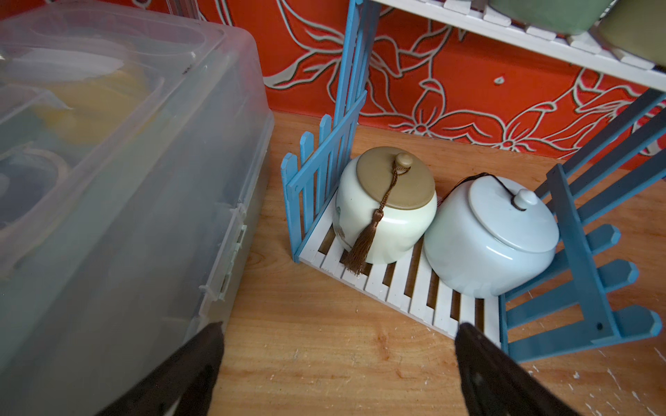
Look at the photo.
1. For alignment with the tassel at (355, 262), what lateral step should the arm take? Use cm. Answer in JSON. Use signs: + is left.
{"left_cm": -2.3}
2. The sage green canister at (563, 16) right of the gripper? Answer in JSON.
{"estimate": true}
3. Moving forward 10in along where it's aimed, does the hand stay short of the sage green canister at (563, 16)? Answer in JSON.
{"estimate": false}
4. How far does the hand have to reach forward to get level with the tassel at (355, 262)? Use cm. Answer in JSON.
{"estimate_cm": 16.9}
